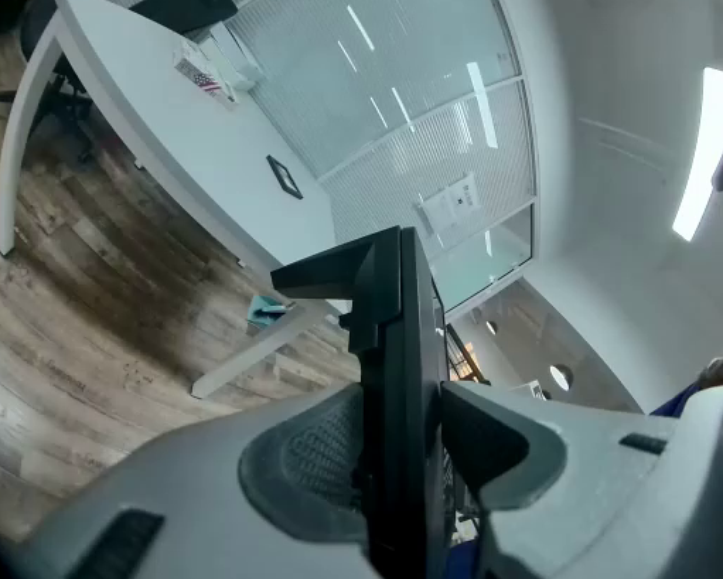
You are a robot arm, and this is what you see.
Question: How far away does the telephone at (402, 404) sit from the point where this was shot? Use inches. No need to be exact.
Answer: 4 inches

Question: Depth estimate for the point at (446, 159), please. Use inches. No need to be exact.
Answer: 49 inches

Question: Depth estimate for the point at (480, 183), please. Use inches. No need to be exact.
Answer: 55 inches

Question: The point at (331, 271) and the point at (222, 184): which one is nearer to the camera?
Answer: the point at (331, 271)

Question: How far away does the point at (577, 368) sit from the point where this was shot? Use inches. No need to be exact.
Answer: 106 inches

